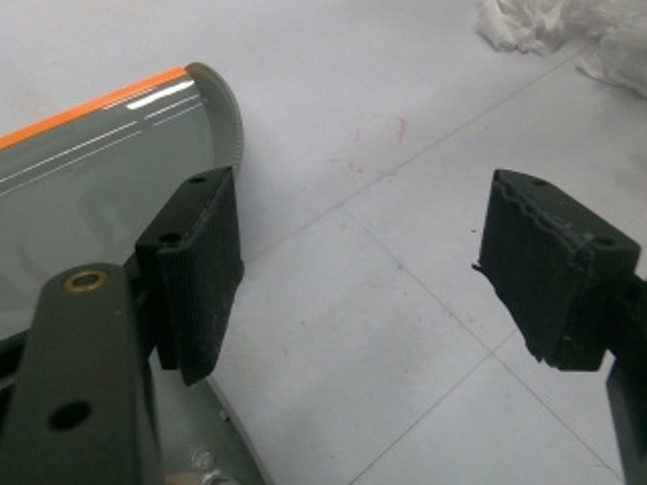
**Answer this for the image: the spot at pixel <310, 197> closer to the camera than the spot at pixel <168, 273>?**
no

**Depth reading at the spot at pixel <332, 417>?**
15.2 centimeters

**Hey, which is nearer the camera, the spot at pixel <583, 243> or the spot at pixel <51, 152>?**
the spot at pixel <583, 243>

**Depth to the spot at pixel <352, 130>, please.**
23.3 centimeters

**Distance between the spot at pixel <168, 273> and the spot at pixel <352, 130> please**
17.5 centimeters

